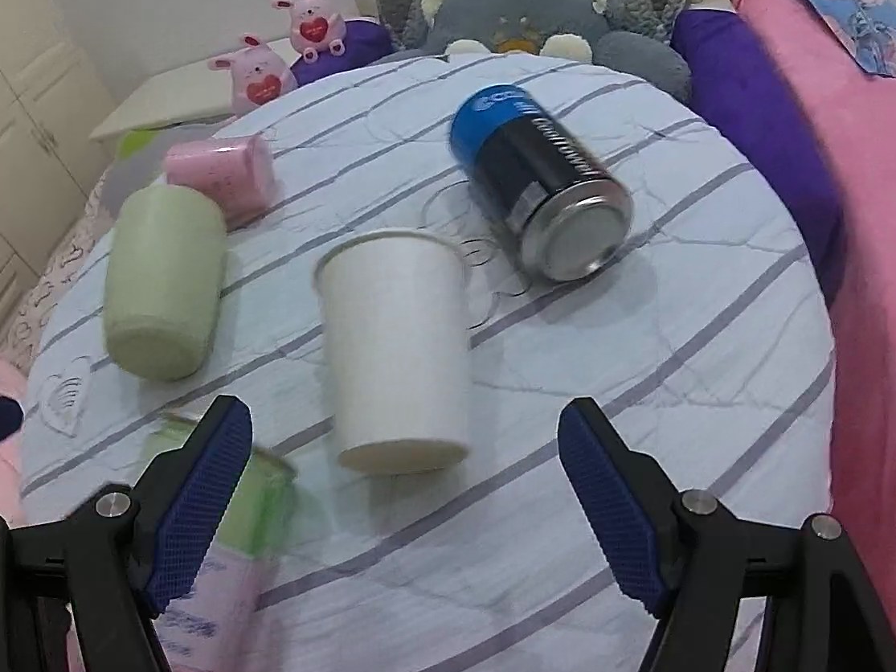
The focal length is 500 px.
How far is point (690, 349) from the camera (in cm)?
19.7
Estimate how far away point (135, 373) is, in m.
0.258
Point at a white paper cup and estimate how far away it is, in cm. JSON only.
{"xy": [391, 289], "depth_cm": 19.2}
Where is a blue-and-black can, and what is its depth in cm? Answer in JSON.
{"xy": [565, 210], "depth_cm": 20.8}
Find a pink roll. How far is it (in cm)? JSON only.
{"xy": [231, 170], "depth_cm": 32.4}
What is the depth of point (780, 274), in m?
0.204
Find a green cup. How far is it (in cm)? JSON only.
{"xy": [168, 239], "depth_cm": 26.3}
